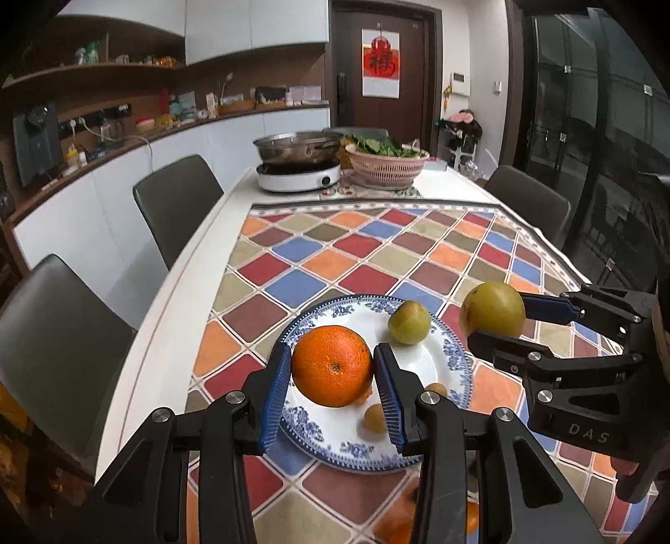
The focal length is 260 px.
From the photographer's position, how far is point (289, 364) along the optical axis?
0.374 feet

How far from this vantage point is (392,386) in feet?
0.281

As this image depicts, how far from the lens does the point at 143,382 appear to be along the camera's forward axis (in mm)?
239

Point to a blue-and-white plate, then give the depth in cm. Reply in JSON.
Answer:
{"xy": [423, 360], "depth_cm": 26.6}

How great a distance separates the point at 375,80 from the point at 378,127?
1.516ft

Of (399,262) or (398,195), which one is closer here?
(399,262)

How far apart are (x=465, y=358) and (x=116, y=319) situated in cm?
77.9

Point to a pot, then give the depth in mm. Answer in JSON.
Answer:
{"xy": [299, 150], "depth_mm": 589}

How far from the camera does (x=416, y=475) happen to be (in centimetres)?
17.3

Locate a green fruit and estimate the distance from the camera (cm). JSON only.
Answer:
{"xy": [409, 322], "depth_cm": 26.0}

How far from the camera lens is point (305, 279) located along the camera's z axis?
0.384m

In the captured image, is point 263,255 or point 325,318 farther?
point 263,255

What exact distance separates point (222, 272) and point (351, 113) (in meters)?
2.095

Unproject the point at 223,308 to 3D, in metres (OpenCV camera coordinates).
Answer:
(-0.152, 0.034, 0.338)

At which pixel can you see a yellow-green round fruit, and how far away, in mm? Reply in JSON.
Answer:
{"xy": [492, 310], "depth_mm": 128}

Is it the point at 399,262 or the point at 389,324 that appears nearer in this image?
the point at 389,324

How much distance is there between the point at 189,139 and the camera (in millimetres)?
1186

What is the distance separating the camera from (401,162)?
58.5 cm

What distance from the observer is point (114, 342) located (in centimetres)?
48.2

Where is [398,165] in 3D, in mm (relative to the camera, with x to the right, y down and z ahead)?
(168, -307, 594)

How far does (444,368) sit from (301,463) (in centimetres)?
17.6
